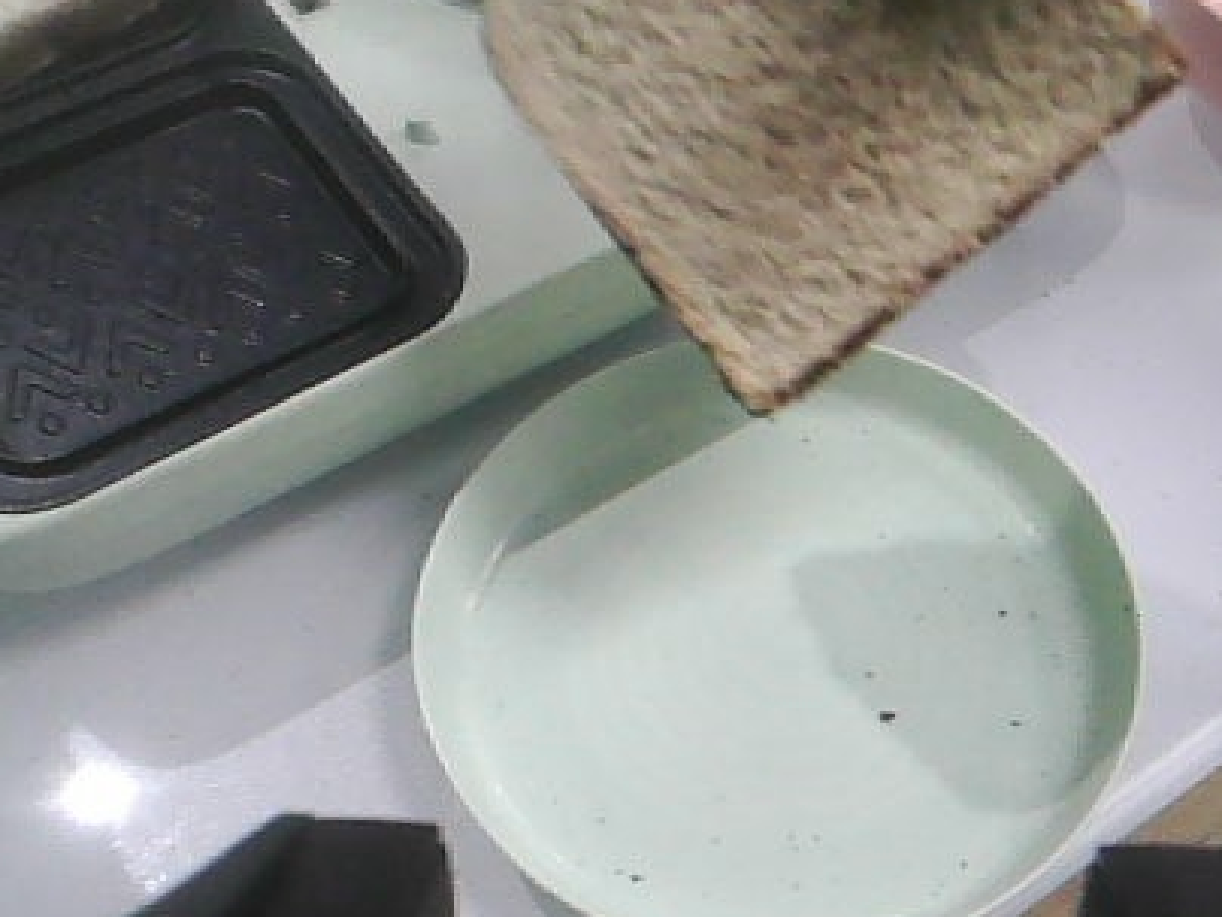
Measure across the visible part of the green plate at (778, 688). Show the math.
Physical size ≈ 18.3 cm
Edges: (414, 645), (1137, 667)
Apparent size = √((1137 - 414)² + (667 - 645)²) = 723 px
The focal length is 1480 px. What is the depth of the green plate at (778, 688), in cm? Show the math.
Distance from the camera = focal length · physical size / apparent size = 1480 · 18.3 / 723 = 37.5 cm
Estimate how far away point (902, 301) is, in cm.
28.1
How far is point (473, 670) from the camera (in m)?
0.383
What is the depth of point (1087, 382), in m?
0.448
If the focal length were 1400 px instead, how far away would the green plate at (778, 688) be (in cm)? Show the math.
Distance from the camera = focal length · physical size / apparent size = 1400 · 18.3 / 723 = 35.4 cm
